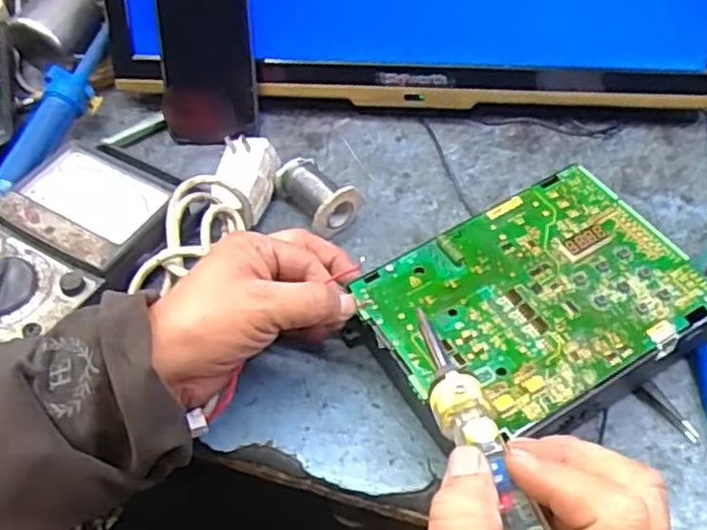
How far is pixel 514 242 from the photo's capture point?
0.480 metres

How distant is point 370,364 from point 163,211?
0.189m

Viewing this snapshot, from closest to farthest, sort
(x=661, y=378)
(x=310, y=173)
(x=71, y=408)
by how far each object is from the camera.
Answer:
(x=71, y=408) → (x=661, y=378) → (x=310, y=173)

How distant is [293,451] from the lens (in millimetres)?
452

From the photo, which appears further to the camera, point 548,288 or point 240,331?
point 548,288

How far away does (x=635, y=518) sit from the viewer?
0.240 metres

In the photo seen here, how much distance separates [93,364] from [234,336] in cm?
7.6

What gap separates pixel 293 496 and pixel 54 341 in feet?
2.890

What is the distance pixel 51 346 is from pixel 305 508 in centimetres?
87.6

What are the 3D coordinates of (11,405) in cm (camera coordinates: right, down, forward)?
(-17.8, 7.3, 37.6)

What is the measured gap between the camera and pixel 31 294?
0.485 metres

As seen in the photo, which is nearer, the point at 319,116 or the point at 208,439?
the point at 208,439

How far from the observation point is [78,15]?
2.037 feet

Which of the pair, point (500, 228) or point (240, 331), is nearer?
point (240, 331)

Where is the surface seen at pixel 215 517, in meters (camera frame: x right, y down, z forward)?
(-0.232, 0.426, 1.213)

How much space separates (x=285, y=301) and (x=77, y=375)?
0.119 metres

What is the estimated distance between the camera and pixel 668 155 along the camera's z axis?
1.999ft

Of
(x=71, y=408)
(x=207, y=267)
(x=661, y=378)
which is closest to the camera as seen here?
(x=71, y=408)

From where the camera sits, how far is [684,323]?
1.424ft

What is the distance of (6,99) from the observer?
2.010 ft

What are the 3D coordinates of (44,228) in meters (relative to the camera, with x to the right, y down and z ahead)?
(-0.217, -0.026, 0.507)

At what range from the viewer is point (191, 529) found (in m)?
1.208
